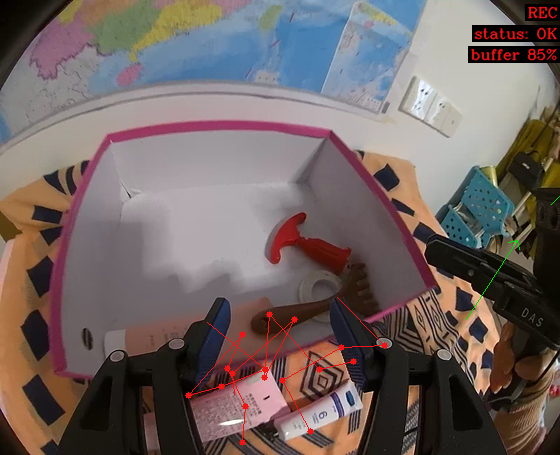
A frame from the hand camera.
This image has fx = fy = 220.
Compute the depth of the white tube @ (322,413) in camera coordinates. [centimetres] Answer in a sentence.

The white tube @ (322,413) lies at roughly 14.6 cm from the camera.

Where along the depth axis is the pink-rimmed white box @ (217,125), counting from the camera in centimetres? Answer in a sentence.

From the viewpoint of this photo, the pink-rimmed white box @ (217,125) is 21.0 cm away.

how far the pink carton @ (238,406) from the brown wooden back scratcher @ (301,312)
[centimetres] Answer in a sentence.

The distance separating the pink carton @ (238,406) and the brown wooden back scratcher @ (301,312) is roughly 10.3 cm.

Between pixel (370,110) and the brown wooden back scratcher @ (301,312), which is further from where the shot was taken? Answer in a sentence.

Of the brown wooden back scratcher @ (301,312) and pixel (370,110), the one sitting further away is pixel (370,110).

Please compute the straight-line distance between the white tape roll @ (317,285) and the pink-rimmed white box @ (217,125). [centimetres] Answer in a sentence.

The straight-line distance between the white tape roll @ (317,285) and the pink-rimmed white box @ (217,125) is 21.5 cm.

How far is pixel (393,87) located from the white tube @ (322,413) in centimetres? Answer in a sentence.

The estimated distance from the white tube @ (322,413) to pixel (393,87) is 47.3 cm.

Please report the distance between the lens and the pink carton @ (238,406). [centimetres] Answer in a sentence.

The camera sees the pink carton @ (238,406) at a depth of 13.7 cm.

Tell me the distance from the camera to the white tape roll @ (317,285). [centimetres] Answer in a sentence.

The depth of the white tape roll @ (317,285) is 24.0 cm.

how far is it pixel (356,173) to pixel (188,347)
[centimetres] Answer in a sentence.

The 3D distance between pixel (356,173) and pixel (188,347) comes to 23.9 cm.

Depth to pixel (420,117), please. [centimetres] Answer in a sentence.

As far as I can tell, pixel (420,117) is 32.9 cm from the camera.

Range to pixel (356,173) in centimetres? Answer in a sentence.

From the viewpoint of this photo, pixel (356,173) is 23.3 cm away.

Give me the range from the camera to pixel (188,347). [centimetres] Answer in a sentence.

The depth of pixel (188,347) is 7.1 cm.

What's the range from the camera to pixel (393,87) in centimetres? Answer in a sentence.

From where the picture was taken, pixel (393,87) is about 26.6 cm away.

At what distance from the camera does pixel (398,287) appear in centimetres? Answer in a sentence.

The camera sees pixel (398,287) at a depth of 19.1 cm.

